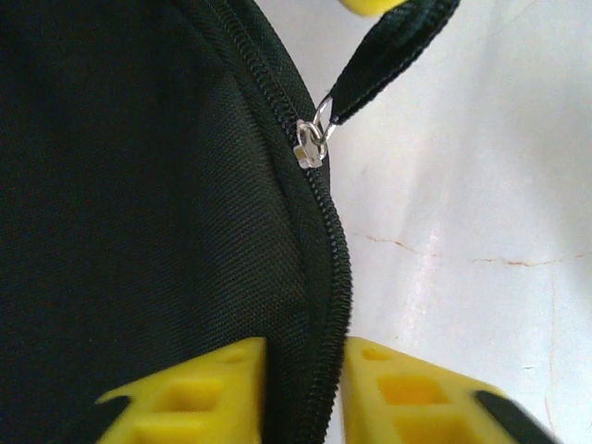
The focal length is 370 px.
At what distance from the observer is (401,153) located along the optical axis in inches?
8.47

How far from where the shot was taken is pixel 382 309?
19.9 centimetres

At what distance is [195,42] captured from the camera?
114 mm

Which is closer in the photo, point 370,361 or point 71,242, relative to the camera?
point 370,361

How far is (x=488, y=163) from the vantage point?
0.732 feet

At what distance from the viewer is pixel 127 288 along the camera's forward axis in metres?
0.132

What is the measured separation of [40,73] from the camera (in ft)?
0.453

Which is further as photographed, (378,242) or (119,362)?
(378,242)

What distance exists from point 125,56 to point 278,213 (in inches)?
3.71

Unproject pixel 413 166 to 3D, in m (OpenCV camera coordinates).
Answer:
(0.069, -0.033, 0.215)

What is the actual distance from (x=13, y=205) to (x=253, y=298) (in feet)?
0.357

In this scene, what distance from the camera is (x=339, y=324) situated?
82 mm

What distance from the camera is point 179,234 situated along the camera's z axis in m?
0.123

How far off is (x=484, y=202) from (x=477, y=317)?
2.70 inches

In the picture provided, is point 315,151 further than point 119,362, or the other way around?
point 119,362

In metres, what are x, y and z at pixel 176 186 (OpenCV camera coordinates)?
(-0.041, -0.012, 0.125)

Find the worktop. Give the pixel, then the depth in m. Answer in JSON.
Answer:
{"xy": [480, 185], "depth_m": 0.220}

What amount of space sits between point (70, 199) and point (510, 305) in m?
0.231
